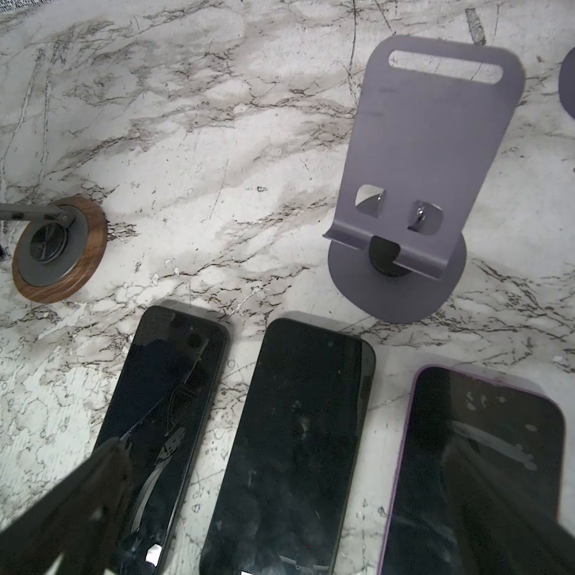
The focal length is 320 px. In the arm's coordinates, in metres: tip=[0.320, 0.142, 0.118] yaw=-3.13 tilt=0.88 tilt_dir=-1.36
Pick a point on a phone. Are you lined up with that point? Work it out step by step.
Phone: at (279, 511)
Spot straight below the gripper: (330, 443)
Offset right in the picture ≈ -0.030 m
Offset up in the picture ≈ -0.033 m
Picture right, in the arm's axes = (cos(yaw), sin(yaw)) = (cos(-3.13), sin(-3.13)) = (-1.000, -0.012)
Picture up, in the arm's axes = (-sin(yaw), cos(yaw)) = (0.012, -1.000)
Move = offset right × picture right + offset up × picture up = -0.030 × (-1.000, -0.012) + (-0.033) × (0.012, -1.000) = (0.030, 0.033) m
New position = tip + move = (0.320, 0.142) + (0.030, 0.033) = (0.350, 0.175) m
Length of the move = √(0.030² + 0.033²) = 0.045 m
Lined up (within 0.02 m)? 0.045 ≥ 0.02, so no
